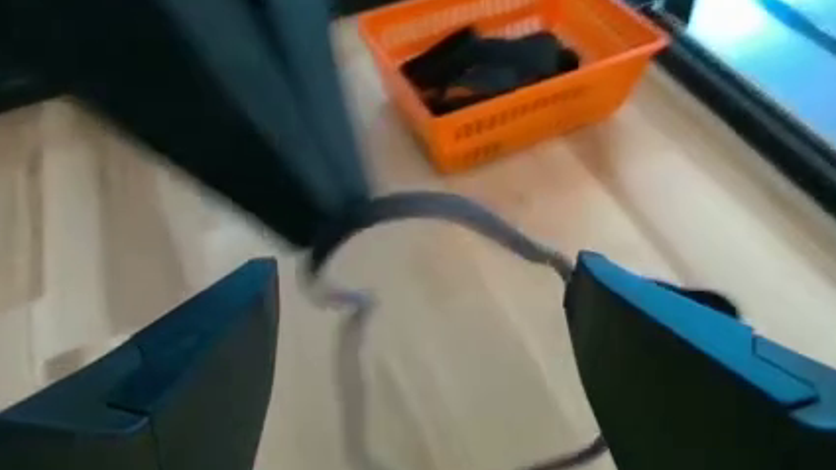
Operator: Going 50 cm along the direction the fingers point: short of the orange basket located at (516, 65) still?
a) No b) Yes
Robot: a)
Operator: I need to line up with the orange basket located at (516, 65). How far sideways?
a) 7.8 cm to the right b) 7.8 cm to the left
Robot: a)
